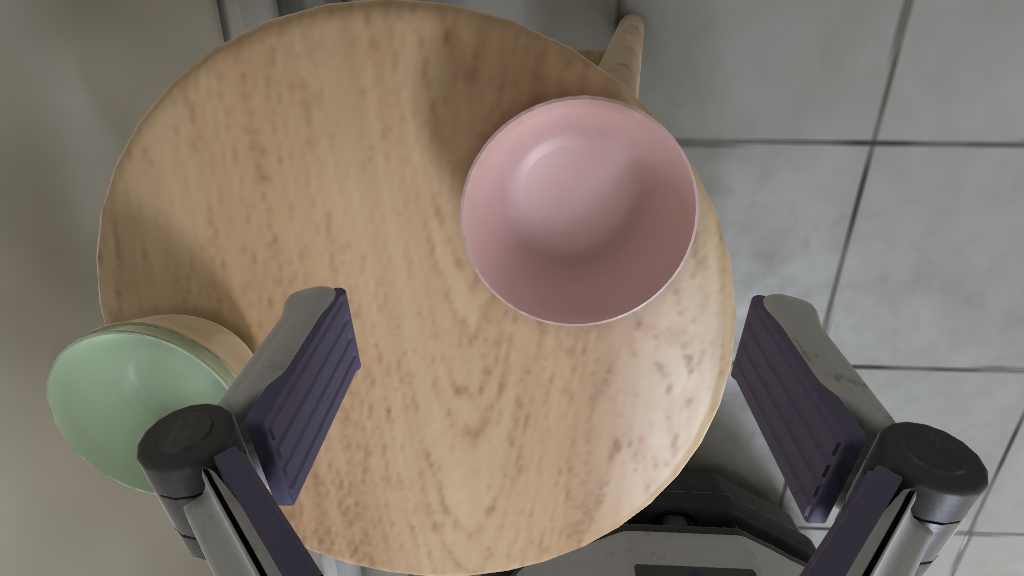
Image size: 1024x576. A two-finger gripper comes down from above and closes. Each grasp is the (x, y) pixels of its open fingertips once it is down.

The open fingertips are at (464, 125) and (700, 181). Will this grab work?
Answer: Yes

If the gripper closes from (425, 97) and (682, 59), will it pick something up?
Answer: No

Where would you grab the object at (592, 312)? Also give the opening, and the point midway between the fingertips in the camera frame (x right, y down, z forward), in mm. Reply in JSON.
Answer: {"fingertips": [[453, 195], [689, 145]], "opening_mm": 90, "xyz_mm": [21, -44, 204]}

